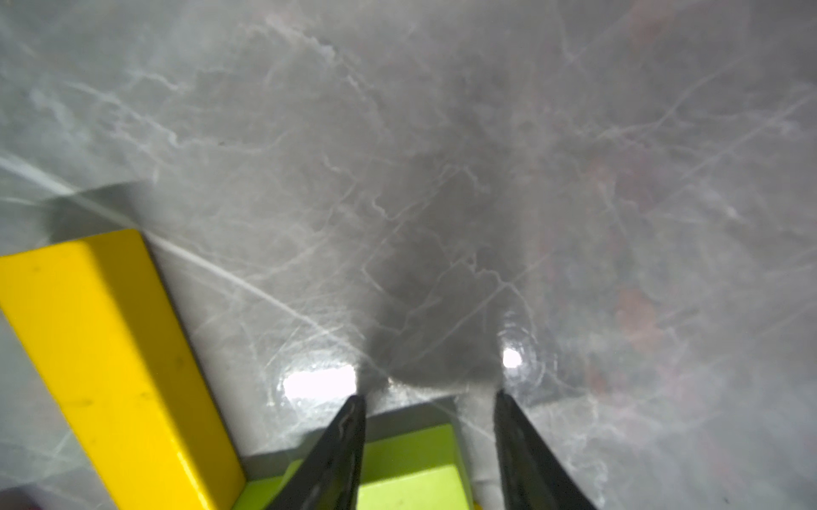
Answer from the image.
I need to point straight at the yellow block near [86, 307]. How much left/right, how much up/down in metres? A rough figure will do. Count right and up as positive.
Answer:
(-0.09, 0.04)
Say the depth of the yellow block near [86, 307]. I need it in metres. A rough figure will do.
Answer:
0.07
